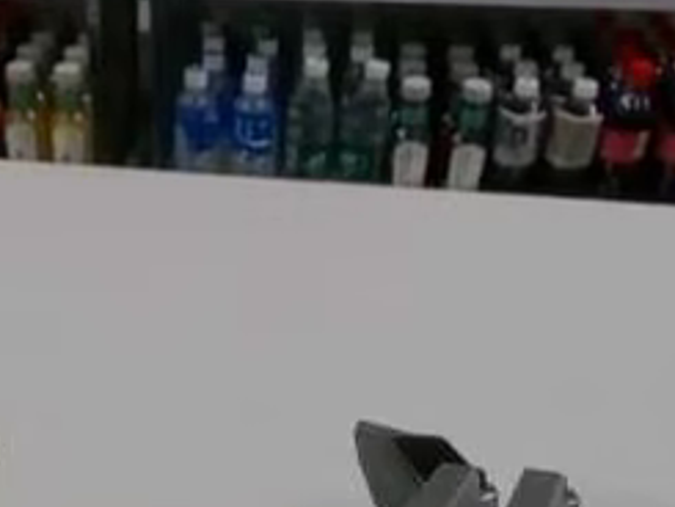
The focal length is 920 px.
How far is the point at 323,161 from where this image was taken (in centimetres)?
131.7

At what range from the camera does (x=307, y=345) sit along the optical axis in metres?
0.41

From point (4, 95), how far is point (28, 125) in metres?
0.06

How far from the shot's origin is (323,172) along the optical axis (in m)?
1.32

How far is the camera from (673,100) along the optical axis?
129.2 centimetres

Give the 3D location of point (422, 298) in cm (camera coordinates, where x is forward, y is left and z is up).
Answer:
(44.4, -3.7, -2.1)

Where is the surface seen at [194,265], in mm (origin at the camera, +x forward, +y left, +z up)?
(441, 71, -6)

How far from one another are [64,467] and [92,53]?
89.8 cm

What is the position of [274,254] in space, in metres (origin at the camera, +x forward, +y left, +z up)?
(0.458, 0.033, -0.001)

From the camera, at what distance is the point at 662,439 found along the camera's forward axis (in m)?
0.39

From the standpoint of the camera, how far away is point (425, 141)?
1301 millimetres

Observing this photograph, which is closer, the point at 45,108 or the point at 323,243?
the point at 323,243

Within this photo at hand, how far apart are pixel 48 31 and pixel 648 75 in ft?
2.81

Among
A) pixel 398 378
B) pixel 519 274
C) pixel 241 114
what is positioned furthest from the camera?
pixel 241 114

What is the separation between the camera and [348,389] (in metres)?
0.39

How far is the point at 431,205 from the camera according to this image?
51.4 cm

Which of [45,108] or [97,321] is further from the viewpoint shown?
[45,108]

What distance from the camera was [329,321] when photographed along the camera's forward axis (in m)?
0.42

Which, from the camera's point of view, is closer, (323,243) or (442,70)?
(323,243)

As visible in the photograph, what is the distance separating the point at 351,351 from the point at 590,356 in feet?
0.34

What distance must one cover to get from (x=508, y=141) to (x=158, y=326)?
959 mm

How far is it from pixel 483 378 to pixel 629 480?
6.8 cm

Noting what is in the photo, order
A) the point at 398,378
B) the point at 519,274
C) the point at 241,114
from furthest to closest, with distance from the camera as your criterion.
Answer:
the point at 241,114
the point at 519,274
the point at 398,378
